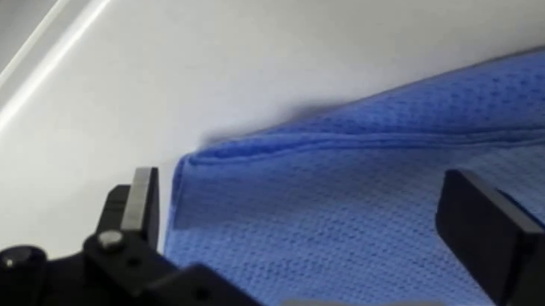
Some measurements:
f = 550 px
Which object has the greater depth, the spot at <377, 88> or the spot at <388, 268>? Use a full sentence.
Given the spot at <377, 88> and the spot at <388, 268>, the farther one from the lens is the spot at <388, 268>.

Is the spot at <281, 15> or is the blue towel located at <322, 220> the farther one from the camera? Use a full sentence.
Between the spot at <281, 15> and the blue towel located at <322, 220>, the more distant from the lens is the blue towel located at <322, 220>.

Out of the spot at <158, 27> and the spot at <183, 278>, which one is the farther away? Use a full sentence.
Of the spot at <158, 27> and the spot at <183, 278>, the one farther from the camera is the spot at <158, 27>.

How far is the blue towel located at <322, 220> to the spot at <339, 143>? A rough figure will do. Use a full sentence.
From the blue towel located at <322, 220> to the spot at <339, 143> it is 34 millimetres.

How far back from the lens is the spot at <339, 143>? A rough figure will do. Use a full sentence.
The spot at <339, 143> lies at roughly 181 millimetres from the camera.

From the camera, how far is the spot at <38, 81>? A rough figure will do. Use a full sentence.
From the look of it, the spot at <38, 81> is 161 millimetres from the camera.

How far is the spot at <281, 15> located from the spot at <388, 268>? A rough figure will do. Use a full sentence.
Between the spot at <281, 15> and the spot at <388, 268>, the distance is 118 millimetres.

